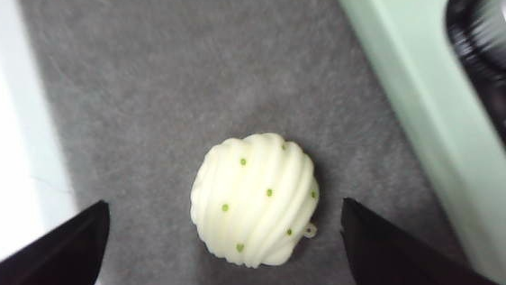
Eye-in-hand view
Give a pixel on a swirled bun, and its distance along the optical axis in centimetres. Don't guess: give "N/A" if it isn't shown.
(x=256, y=199), 16 cm
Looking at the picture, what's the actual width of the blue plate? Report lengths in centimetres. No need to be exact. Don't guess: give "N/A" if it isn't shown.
N/A
